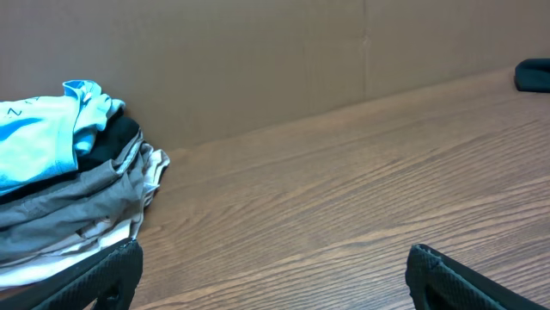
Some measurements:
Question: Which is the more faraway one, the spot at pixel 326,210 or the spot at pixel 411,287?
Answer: the spot at pixel 326,210

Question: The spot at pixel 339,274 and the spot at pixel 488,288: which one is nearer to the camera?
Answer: the spot at pixel 488,288

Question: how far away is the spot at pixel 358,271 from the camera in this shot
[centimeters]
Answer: ~28cm

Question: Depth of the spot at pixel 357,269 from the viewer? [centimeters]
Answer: ~28cm

